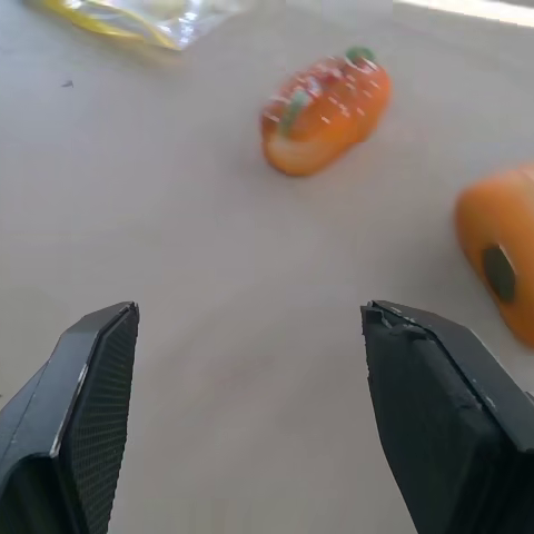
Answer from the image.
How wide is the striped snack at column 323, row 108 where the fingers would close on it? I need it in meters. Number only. 0.04
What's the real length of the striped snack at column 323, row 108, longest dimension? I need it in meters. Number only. 0.07
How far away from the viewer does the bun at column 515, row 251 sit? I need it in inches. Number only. 6
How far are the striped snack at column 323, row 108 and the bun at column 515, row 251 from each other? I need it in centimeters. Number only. 10
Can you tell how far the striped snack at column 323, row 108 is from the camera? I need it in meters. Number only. 0.20
